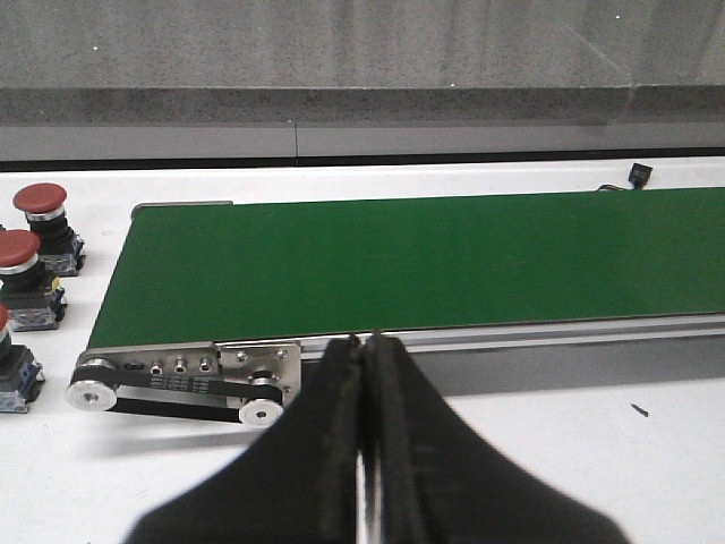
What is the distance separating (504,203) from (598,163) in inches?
10.41

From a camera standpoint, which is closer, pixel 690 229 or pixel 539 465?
pixel 539 465

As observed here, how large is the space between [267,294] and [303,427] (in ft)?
0.99

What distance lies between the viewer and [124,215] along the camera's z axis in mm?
553

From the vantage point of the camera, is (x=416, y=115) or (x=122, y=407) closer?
(x=122, y=407)

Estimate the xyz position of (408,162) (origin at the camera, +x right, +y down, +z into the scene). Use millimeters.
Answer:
(53, -100, 661)

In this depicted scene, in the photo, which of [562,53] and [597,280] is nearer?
[597,280]

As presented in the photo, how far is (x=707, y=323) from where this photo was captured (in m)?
0.38

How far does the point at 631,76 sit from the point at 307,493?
2.283 feet

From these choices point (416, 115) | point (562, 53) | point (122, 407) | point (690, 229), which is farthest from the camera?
point (562, 53)

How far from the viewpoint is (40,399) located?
38.5cm

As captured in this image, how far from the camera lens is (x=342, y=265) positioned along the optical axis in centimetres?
40.2

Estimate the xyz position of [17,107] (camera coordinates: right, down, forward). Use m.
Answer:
(-0.348, -0.141, 0.564)

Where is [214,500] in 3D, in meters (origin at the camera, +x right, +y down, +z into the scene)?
(-0.016, 0.028, 0.061)

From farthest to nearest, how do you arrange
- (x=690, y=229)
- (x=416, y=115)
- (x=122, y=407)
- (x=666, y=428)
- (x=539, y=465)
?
(x=416, y=115) > (x=690, y=229) > (x=666, y=428) > (x=539, y=465) > (x=122, y=407)

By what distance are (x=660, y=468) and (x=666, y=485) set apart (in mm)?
12

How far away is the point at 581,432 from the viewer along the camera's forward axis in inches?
15.01

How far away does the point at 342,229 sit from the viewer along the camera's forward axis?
0.43 meters

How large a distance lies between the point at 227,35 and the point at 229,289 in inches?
17.11

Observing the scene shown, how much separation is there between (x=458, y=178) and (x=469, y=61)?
14.4cm

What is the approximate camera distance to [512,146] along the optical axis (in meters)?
0.67

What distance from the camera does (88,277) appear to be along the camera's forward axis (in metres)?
0.48

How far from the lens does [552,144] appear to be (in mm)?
671
